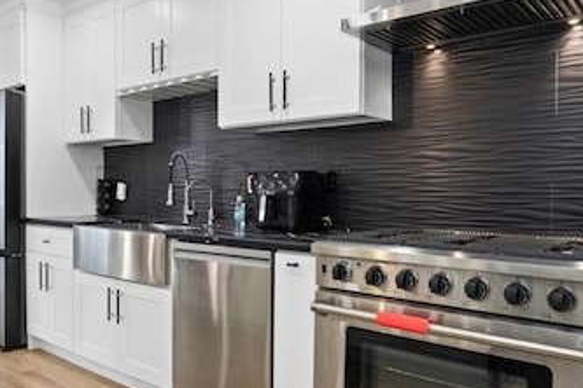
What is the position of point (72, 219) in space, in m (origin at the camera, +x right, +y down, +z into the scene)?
(-1.55, 0.18, 3.76)

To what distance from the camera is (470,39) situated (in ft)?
8.38

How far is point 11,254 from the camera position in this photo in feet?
12.5

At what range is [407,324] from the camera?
6.45 feet

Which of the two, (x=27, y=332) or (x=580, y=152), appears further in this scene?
(x=27, y=332)

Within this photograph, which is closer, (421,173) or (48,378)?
(421,173)

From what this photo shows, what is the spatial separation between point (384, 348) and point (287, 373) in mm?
516

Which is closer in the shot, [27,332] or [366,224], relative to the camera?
[366,224]

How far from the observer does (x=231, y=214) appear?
3.42 meters

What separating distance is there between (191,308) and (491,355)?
143cm

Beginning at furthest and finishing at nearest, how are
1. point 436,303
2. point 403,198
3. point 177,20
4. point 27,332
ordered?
point 27,332 > point 177,20 > point 403,198 > point 436,303

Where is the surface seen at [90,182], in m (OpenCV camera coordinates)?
(-1.62, -0.09, 4.28)

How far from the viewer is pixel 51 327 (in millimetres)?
3663

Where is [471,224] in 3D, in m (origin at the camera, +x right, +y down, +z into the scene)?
(0.79, 0.14, 2.55)

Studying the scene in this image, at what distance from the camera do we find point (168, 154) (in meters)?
3.79

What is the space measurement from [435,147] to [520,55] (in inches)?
20.7

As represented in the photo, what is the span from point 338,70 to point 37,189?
2527mm

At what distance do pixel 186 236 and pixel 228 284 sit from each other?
0.34 m

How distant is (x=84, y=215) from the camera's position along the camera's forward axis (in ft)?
13.6

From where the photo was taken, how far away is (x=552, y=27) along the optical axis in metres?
2.36

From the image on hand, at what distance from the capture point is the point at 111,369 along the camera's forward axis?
3.31 m

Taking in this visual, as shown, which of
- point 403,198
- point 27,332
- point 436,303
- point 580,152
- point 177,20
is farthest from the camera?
point 27,332

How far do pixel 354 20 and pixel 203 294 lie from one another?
1.43 metres
